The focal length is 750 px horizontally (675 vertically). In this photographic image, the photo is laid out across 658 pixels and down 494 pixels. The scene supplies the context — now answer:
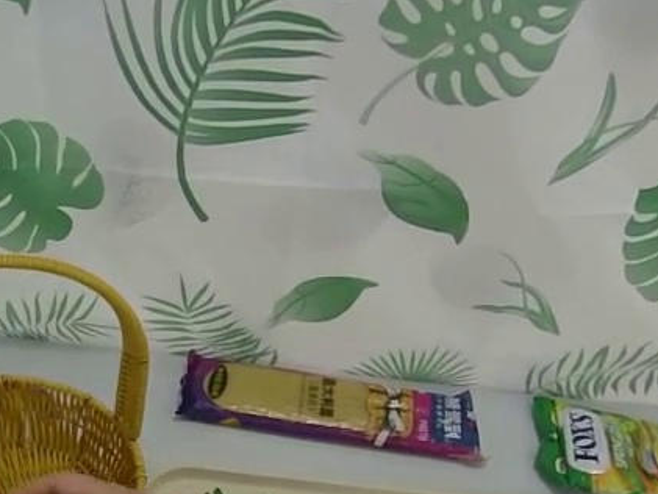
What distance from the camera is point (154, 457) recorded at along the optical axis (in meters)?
0.647

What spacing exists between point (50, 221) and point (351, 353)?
34.3cm

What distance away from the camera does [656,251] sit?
0.713m

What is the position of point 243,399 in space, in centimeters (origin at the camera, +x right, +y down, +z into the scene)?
(-8.0, 16.3, 72.2)

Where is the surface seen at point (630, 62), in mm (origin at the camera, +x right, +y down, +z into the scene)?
(210, -142, 626)

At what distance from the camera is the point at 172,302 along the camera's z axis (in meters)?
0.762

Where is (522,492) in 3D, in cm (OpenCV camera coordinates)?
(17.1, 24.2, 68.9)

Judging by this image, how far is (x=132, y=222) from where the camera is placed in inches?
27.78

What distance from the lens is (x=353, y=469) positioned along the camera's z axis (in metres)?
0.671

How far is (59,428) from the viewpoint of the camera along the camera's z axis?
2.099 ft

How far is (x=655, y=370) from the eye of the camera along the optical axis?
2.662ft

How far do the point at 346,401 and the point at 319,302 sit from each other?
0.112 m

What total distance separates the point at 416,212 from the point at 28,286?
377 mm

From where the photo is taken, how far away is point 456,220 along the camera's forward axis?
693mm

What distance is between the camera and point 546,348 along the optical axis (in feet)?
2.618
